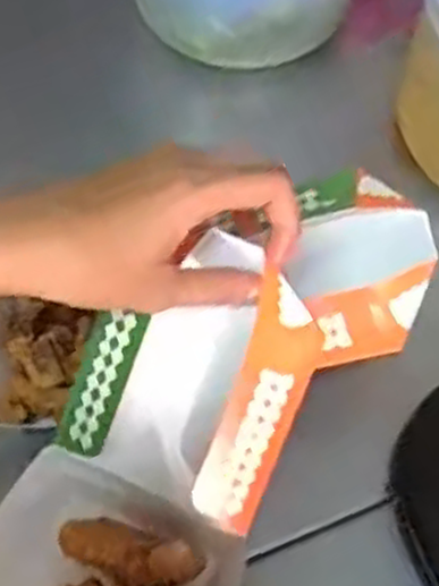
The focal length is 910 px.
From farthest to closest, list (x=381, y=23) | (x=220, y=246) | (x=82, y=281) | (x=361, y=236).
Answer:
1. (x=381, y=23)
2. (x=361, y=236)
3. (x=220, y=246)
4. (x=82, y=281)

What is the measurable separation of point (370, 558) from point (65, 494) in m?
0.168

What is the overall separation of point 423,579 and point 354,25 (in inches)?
16.81

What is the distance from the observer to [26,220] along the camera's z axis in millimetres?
372

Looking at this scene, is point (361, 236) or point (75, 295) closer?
point (75, 295)

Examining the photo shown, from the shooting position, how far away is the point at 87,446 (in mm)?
452

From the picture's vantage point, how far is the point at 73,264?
14.82 inches

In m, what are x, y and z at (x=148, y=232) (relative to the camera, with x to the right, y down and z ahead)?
(-0.030, -0.025, 0.378)

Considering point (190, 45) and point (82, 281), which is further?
point (190, 45)

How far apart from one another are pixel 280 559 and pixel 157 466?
0.092 metres

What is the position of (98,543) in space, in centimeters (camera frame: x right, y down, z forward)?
(-6.2, 12.8, 46.8)

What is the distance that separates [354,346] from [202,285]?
98mm

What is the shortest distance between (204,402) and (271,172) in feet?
0.429

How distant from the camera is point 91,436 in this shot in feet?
1.475

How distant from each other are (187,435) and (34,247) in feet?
0.465

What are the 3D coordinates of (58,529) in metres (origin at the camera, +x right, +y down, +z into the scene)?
(-0.082, 0.121, 0.465)

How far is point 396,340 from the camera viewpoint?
0.458 meters

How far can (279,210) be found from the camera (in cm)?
39.8

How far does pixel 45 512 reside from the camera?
0.462 meters

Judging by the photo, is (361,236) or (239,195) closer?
(239,195)

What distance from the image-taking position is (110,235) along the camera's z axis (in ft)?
1.232

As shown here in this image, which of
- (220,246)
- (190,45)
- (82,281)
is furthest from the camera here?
(190,45)

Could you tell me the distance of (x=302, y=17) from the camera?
58.5 centimetres
